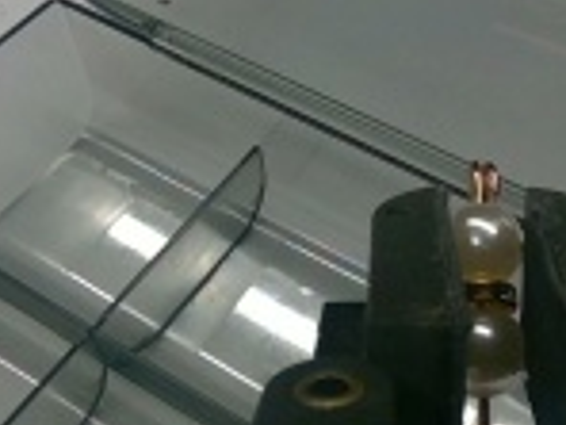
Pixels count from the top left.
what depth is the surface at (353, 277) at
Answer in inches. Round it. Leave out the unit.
8

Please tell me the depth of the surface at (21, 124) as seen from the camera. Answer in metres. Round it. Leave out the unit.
0.23

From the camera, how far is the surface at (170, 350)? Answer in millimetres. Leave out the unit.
205

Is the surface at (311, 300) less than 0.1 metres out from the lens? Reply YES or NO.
NO

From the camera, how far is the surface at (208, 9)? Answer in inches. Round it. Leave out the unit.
11

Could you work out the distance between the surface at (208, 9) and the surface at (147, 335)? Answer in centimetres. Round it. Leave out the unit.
12

